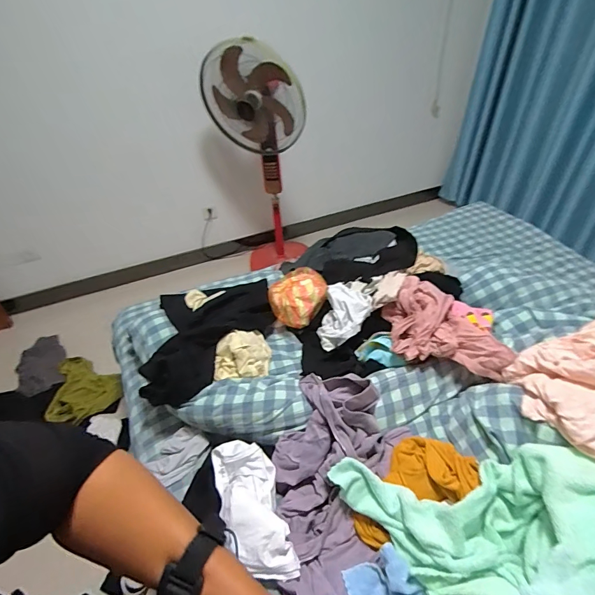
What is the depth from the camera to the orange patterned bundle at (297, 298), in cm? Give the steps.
Edges: (298, 268), (298, 329)
True size across the view ~ 19.8 cm
Size in the image = 329 - 268 = 61 px
Focal length ~ 370 px
Depth = focal length * true size / size in the image = 370 * 19.8 / 61 = 120.1 cm
